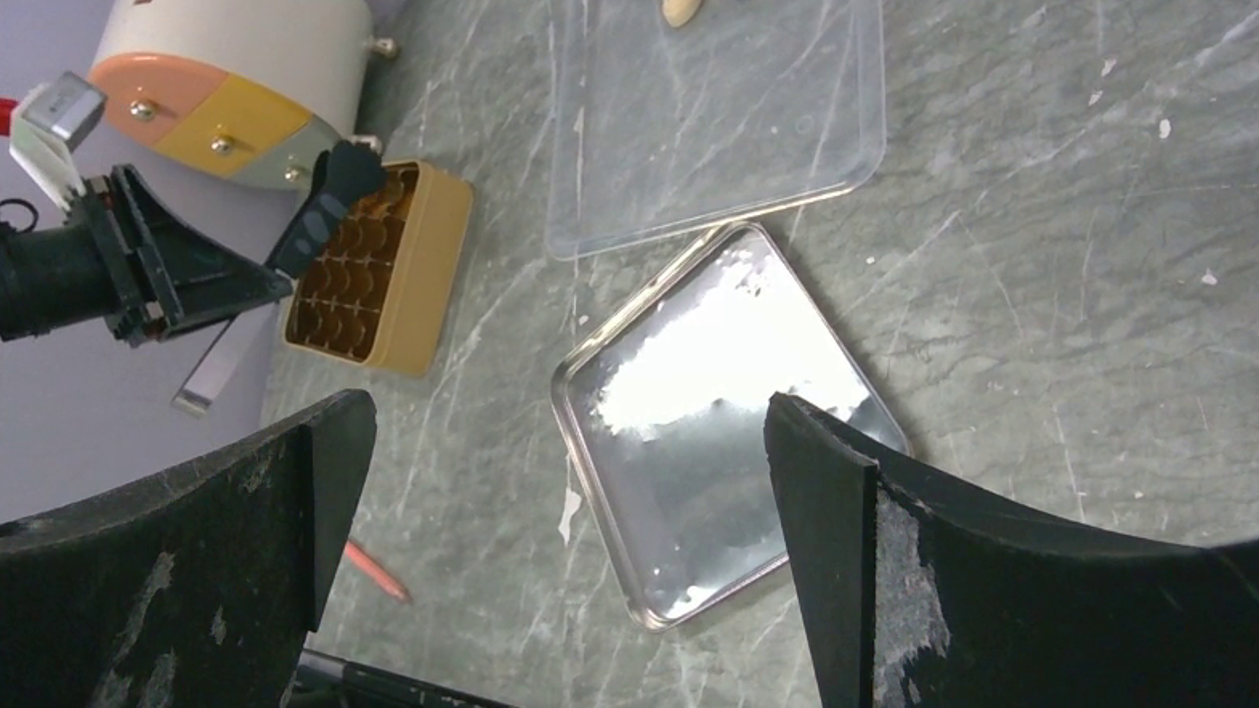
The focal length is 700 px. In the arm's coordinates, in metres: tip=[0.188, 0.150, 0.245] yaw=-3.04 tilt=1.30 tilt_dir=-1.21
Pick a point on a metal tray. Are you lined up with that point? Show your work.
Metal tray: pixel (720, 337)
Going straight down, the gripper lands at: (942, 490)
Offset right in the picture ~ -0.109 m
Offset up in the picture ~ 0.094 m
Picture right, in the arm's axes = (cos(yaw), sin(yaw)) = (cos(-3.04), sin(-3.04)) = (-0.995, -0.101)
Picture up, in the arm's axes = (-sin(yaw), cos(yaw)) = (0.101, -0.995)
Move = offset right * picture right + offset up * picture up = -0.109 * (-0.995, -0.101) + 0.094 * (0.101, -0.995) = (0.118, -0.083) m
Target = tip + move = (0.188, 0.150) + (0.118, -0.083) = (0.306, 0.067) m
Distance to move = sqrt(0.118**2 + (-0.083)**2) = 0.144 m
Lined up (within 0.02 m)? 0.144 >= 0.02, so no
